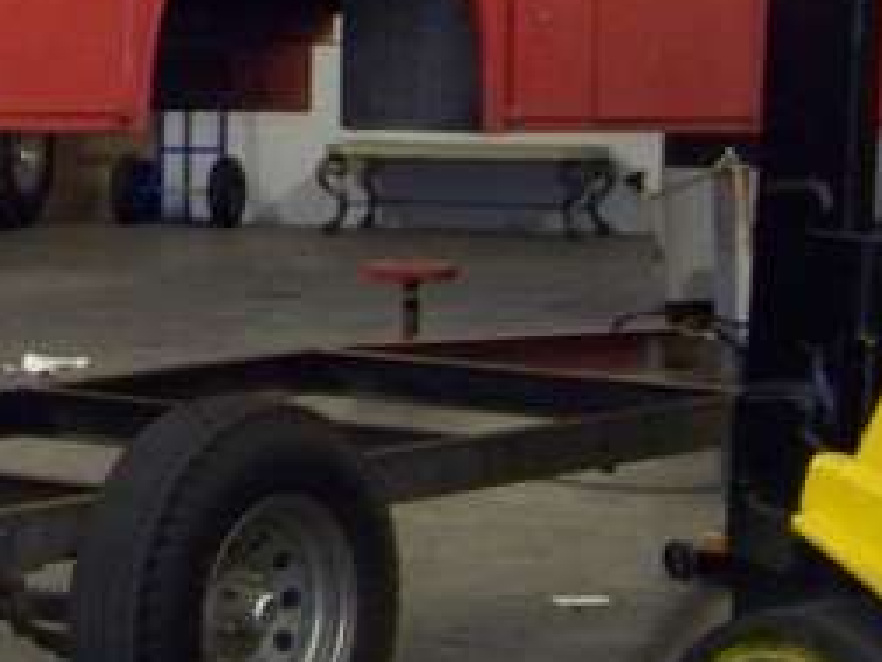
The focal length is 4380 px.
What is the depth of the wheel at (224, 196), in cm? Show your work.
Edges: (226, 154), (226, 229)
True size ~ 33.0 cm
Size in the image = 229 - 154 = 75 px
Depth = focal length * true size / size in the image = 4380 * 33.0 / 75 = 1927.2 cm
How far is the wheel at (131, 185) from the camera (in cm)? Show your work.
Edges: (134, 153), (134, 225)
True size ~ 32.0 cm
Size in the image = 225 - 153 = 72 px
Depth = focal length * true size / size in the image = 4380 * 32.0 / 72 = 1946.7 cm
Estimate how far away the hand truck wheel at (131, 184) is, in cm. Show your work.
Edges: (134, 152), (134, 225)
True size ~ 32.4 cm
Size in the image = 225 - 152 = 73 px
Depth = focal length * true size / size in the image = 4380 * 32.4 / 73 = 1944.0 cm
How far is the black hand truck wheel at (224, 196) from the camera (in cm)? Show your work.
Edges: (226, 154), (226, 229)
True size ~ 33.0 cm
Size in the image = 229 - 154 = 75 px
Depth = focal length * true size / size in the image = 4380 * 33.0 / 75 = 1927.2 cm
